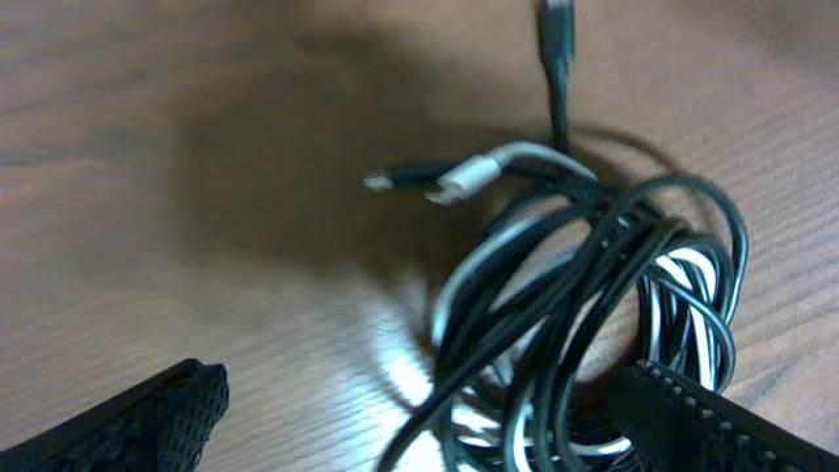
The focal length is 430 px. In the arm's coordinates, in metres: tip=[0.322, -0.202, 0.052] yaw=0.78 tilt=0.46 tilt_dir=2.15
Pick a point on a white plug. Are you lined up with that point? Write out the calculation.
White plug: pixel (459, 177)
Going straight down, the gripper lands at: (403, 326)
Offset right in the image ≈ 0.019 m
Offset up in the image ≈ 0.055 m
Image right, in the arm's axes = (cos(yaw), sin(yaw)) = (cos(0.78), sin(0.78)) = (0.711, 0.703)
Image up, in the arm's axes = (-sin(yaw), cos(yaw)) = (-0.703, 0.711)
Move = offset right × image right + offset up × image up = 0.019 × (0.711, 0.703) + 0.055 × (-0.703, 0.711) = (-0.025, 0.052) m
Target = tip + move = (0.322, -0.202) + (-0.025, 0.052) = (0.297, -0.150) m
Length of the move = √((-0.025)² + 0.052²) = 0.058 m
Lined up (within 0.02 m)? 0.058 ≥ 0.02, so no
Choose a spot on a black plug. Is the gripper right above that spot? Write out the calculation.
Black plug: pixel (557, 25)
Going straight down, the gripper lands at: (403, 326)
Offset right in the image ≈ 0.055 m
Offset up in the image ≈ 0.111 m
Image right, in the arm's axes = (cos(yaw), sin(yaw)) = (cos(0.78), sin(0.78)) = (0.711, 0.703)
Image up, in the arm's axes = (-sin(yaw), cos(yaw)) = (-0.703, 0.711)
Move = offset right × image right + offset up × image up = 0.055 × (0.711, 0.703) + 0.111 × (-0.703, 0.711) = (-0.039, 0.118) m
Target = tip + move = (0.322, -0.202) + (-0.039, 0.118) = (0.283, -0.084) m
Length of the move = √((-0.039)² + 0.118²) = 0.124 m
Lined up (within 0.02 m)? 0.124 ≥ 0.02, so no
